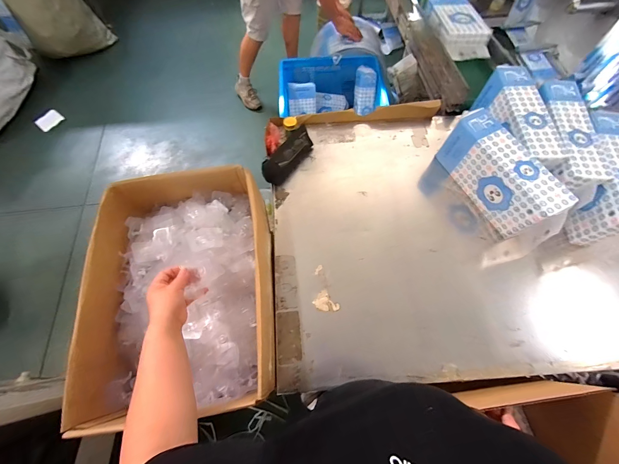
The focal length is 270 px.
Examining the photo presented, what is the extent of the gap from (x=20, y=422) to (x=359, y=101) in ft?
5.736

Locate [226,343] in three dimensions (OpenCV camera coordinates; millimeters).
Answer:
(-194, 261, 619)

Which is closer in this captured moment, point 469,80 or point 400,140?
point 400,140

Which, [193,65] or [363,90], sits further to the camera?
[193,65]

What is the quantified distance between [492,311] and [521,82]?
0.639 metres

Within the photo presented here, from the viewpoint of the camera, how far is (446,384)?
1.940 feet

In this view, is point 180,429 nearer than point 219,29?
Yes

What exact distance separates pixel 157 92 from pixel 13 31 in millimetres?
823

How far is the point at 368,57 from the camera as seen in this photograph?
1.445 m

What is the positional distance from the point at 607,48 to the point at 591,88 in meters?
0.190

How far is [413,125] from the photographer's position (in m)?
0.896

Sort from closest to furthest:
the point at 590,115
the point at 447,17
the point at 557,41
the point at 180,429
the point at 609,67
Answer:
1. the point at 180,429
2. the point at 590,115
3. the point at 447,17
4. the point at 609,67
5. the point at 557,41

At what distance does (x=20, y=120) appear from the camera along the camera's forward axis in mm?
1776

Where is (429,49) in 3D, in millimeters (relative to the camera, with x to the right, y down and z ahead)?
(472, -720, 1046)

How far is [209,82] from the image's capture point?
220.3 cm

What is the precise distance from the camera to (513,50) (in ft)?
6.080

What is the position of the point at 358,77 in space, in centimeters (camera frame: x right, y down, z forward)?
(27.8, -88.7, 151.9)

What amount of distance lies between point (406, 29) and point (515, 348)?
1.294 metres

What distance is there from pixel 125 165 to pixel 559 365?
2246 millimetres

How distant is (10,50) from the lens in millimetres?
1700

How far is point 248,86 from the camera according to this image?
6.102 feet

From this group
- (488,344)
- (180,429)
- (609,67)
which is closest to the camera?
(180,429)

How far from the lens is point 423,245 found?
738mm
